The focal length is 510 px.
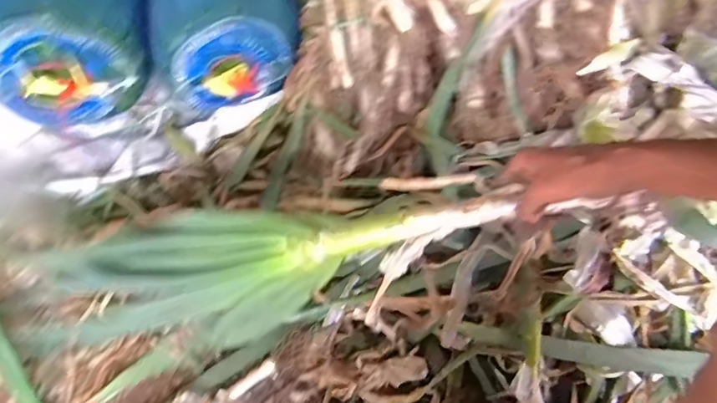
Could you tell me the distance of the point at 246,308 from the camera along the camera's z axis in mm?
595

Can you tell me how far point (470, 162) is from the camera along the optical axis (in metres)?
0.85

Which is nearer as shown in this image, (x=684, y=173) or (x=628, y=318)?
(x=684, y=173)

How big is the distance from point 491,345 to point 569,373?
0.338 feet

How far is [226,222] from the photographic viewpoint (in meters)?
0.59

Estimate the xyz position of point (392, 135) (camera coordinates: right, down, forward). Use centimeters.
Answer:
(5.9, -11.6, 89.7)

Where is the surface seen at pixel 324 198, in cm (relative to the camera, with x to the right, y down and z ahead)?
(-5.8, -0.5, 87.2)

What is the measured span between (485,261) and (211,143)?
54.0 centimetres

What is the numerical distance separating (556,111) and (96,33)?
0.77 meters

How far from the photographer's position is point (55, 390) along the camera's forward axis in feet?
2.56

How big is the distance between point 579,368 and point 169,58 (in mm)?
822

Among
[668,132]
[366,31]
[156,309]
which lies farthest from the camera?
[366,31]

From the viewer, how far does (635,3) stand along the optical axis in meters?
0.80

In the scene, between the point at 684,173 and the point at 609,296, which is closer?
the point at 684,173

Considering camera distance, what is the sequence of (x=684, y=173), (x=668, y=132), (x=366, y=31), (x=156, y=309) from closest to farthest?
(x=684, y=173) < (x=156, y=309) < (x=668, y=132) < (x=366, y=31)

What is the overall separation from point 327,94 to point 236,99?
16.9 cm

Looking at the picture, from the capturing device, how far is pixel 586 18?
0.73 meters

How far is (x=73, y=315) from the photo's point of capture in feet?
2.68

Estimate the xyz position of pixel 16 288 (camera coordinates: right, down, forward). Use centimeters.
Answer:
(-56.3, 14.2, 84.3)

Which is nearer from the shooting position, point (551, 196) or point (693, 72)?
point (551, 196)

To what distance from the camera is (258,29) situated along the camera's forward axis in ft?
2.88

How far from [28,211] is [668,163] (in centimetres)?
91.1

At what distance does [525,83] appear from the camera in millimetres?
790
